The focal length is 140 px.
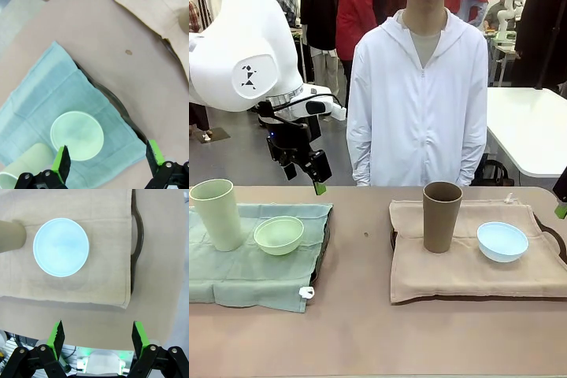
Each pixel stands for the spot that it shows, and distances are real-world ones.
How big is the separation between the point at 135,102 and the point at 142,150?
117 millimetres

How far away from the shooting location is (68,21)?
1.004 ft

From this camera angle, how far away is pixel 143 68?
31.1 centimetres

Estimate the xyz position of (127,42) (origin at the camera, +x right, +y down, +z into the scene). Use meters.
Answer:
(0.075, -0.118, 0.304)

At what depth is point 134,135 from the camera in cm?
31.6

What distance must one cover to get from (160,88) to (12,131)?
405 millimetres

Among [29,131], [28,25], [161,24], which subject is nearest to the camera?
[161,24]

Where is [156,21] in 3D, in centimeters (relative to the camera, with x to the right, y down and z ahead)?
(14.2, -16.9, 27.9)

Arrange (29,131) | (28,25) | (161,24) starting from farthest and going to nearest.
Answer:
(29,131) > (28,25) > (161,24)

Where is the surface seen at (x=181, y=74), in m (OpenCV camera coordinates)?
(0.213, -0.051, 0.305)

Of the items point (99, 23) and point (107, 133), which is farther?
point (107, 133)

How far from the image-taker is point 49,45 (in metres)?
0.32

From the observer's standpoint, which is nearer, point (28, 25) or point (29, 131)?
point (28, 25)

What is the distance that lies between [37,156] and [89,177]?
155mm

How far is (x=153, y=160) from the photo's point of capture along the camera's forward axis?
0.10m

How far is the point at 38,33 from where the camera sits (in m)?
0.32

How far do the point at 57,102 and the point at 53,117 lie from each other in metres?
0.04

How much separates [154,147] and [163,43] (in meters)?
0.27

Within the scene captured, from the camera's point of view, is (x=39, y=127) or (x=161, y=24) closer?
(x=161, y=24)

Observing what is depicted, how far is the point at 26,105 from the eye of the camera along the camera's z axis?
326 millimetres

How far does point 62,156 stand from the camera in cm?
11.3

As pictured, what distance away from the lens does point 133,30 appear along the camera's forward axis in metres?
0.30

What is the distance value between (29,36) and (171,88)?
1.230ft
